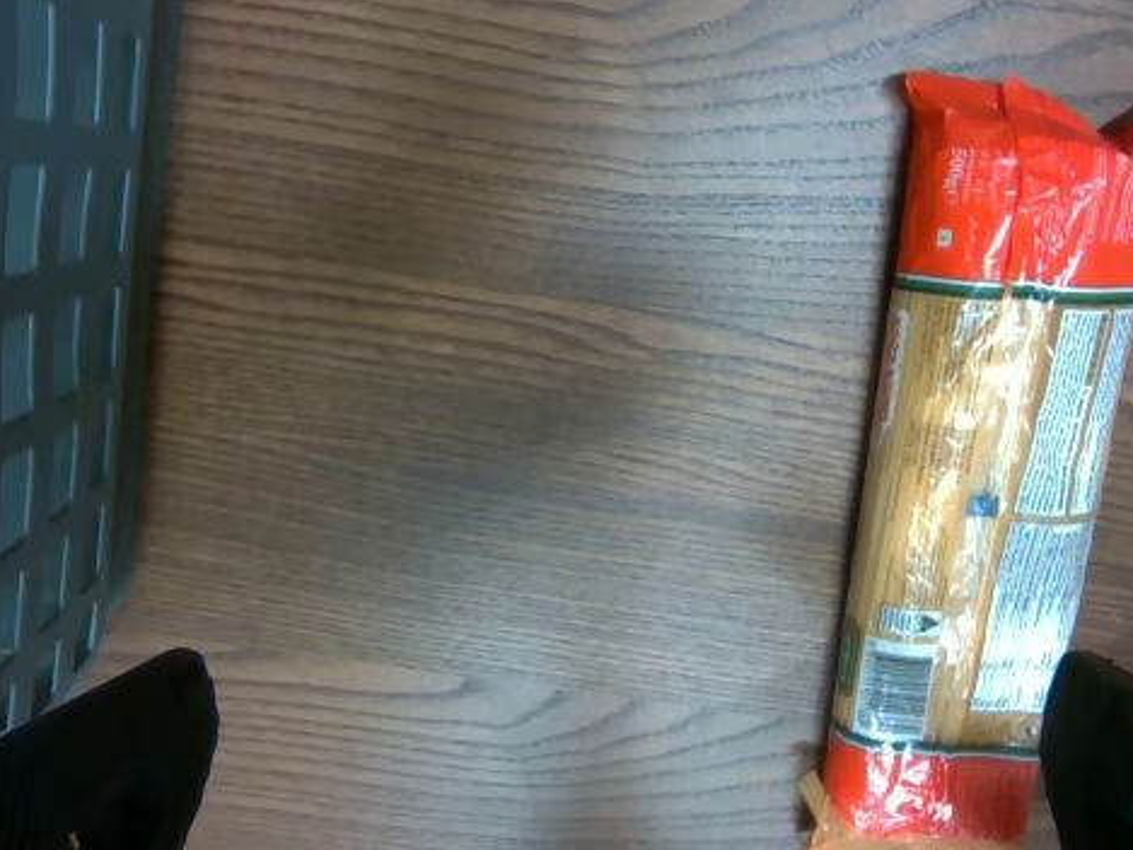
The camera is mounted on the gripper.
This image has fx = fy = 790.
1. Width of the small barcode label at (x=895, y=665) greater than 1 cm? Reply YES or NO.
YES.
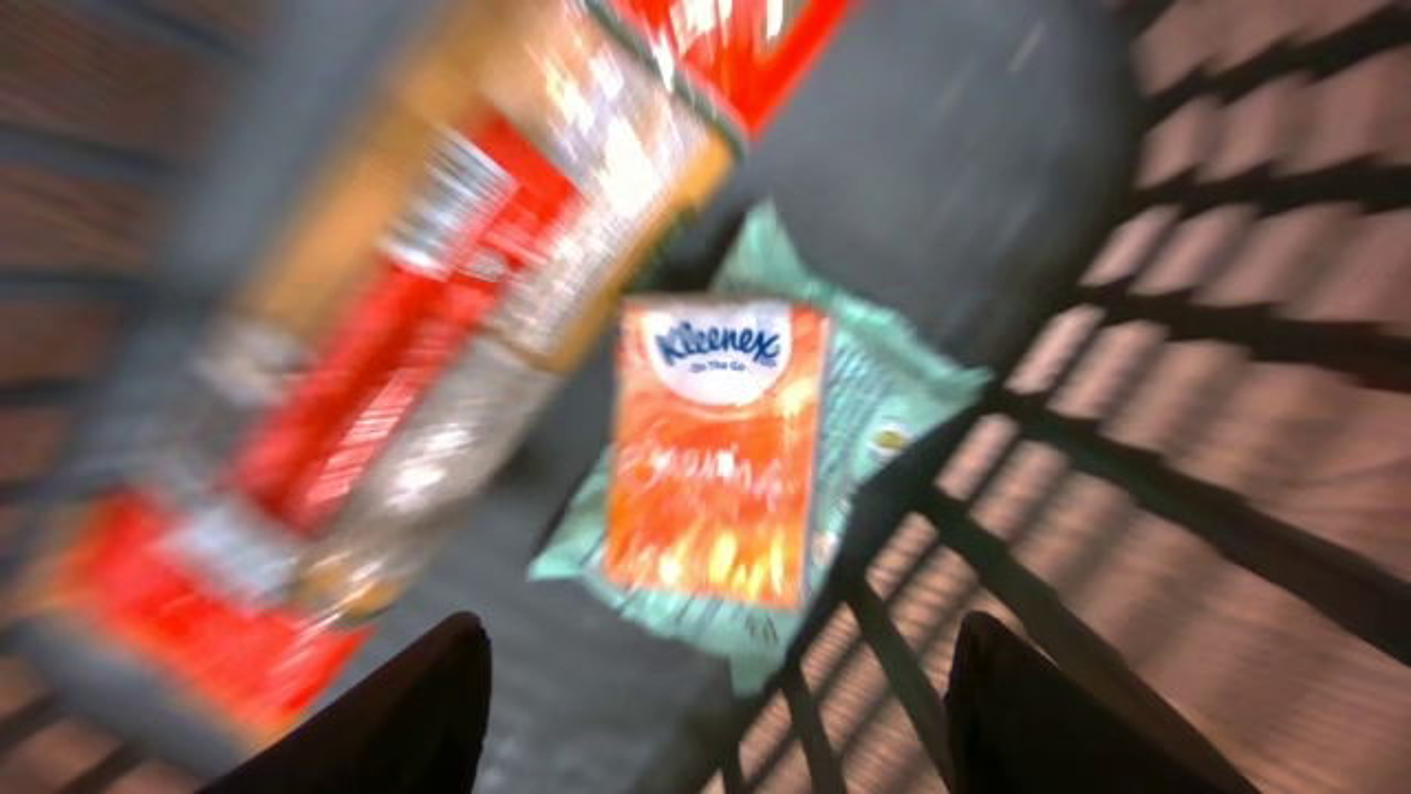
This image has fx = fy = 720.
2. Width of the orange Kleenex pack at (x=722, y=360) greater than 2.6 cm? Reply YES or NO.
YES.
